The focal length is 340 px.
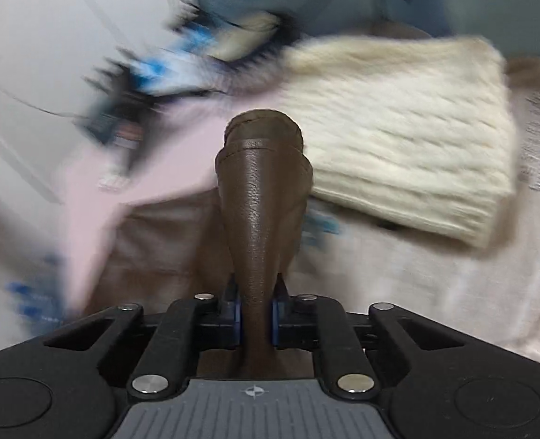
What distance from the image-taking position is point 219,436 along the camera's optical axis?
1.81 inches

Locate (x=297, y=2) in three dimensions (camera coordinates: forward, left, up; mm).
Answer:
(413, -41, 296)

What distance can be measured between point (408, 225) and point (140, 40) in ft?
6.807

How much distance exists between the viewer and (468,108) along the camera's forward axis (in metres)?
0.210

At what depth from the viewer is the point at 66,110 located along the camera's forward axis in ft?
5.573

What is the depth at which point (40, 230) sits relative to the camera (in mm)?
1450

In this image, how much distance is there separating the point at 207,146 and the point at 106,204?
0.225m

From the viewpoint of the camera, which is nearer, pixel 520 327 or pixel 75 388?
pixel 75 388

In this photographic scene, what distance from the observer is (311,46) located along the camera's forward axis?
13.62 inches

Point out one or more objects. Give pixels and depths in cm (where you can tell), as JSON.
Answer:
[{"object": "cream cable-knit sweater", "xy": [404, 149]}, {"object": "beige printed cloth", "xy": [521, 261], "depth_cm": 16.9}]

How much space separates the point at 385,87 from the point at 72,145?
1995 millimetres

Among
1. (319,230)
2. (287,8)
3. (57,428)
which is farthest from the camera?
(287,8)

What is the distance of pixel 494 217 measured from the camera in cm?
18.1

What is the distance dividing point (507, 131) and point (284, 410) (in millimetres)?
220

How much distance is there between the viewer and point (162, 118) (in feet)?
1.986

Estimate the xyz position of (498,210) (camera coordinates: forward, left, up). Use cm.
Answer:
(17.9, -13.8, 0.3)

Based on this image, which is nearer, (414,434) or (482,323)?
(414,434)

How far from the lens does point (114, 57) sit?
68.71 inches
